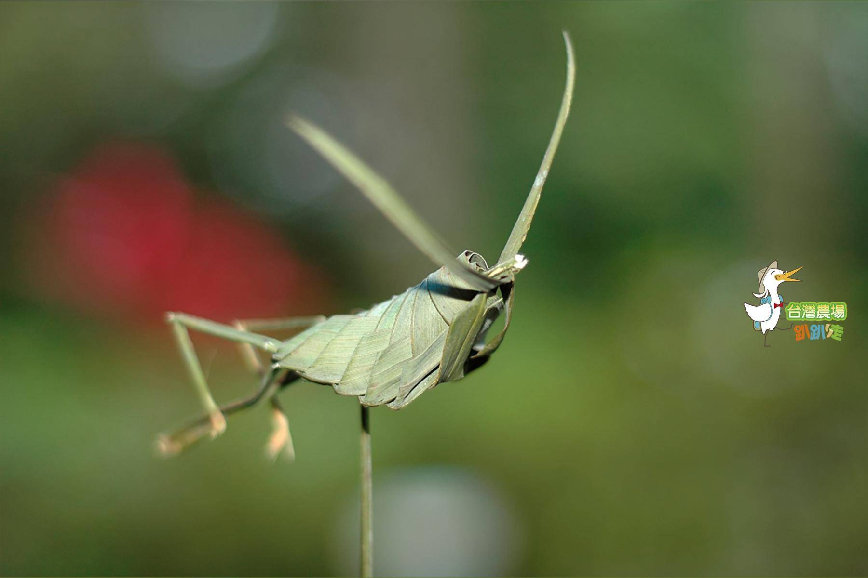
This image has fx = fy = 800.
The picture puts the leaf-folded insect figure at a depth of 25 centimeters.
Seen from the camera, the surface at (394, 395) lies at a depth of 23 centimeters.
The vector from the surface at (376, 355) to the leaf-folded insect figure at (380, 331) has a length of 1 centimeter.
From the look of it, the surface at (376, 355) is 25 centimeters from the camera.
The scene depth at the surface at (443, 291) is 24 centimeters.
